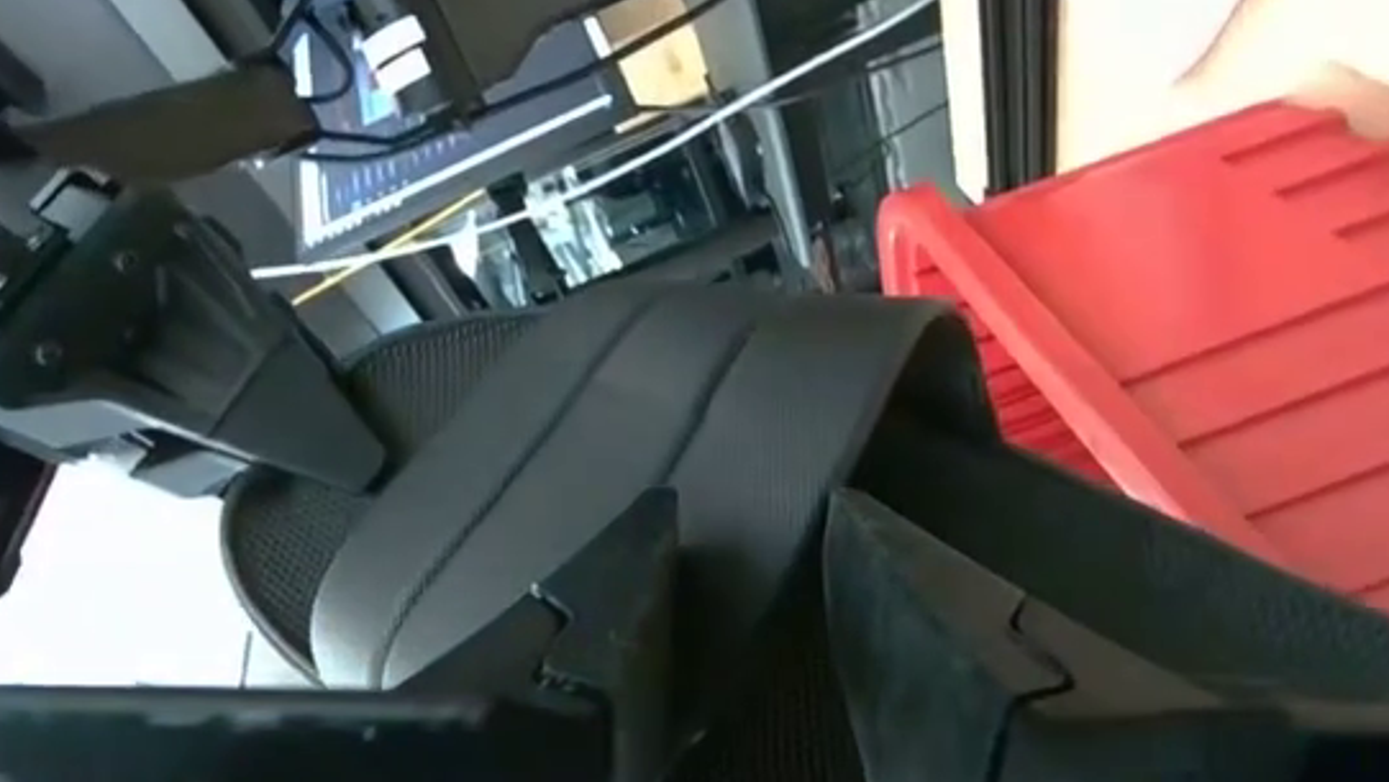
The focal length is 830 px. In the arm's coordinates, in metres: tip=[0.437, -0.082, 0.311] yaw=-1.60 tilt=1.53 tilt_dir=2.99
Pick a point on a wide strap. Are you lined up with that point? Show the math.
Wide strap: pixel (695, 426)
Going straight down, the gripper lands at: (752, 524)
Error right in the image ~ -0.010 m
Error up in the image ~ -0.017 m (measured in the arm's xy plane; from this camera angle, the point appears above the landing spot)
Image right, in the arm's axes = (cos(yaw), sin(yaw)) = (cos(-1.60), sin(-1.60)) = (-0.029, -1.000)
Image up, in the arm's axes = (-sin(yaw), cos(yaw)) = (1.000, -0.029)
Move = error right * image right + error up * image up = -0.010 * (-0.029, -1.000) + (-0.017) * (1.000, -0.029) = (-0.017, 0.010) m
New position = tip + move = (0.437, -0.082) + (-0.017, 0.010) = (0.420, -0.072) m
Distance to move = sqrt((-0.017)**2 + 0.010**2) = 0.01972 m
Lined up (within 0.02 m)? 0.01972 < 0.02, so yes
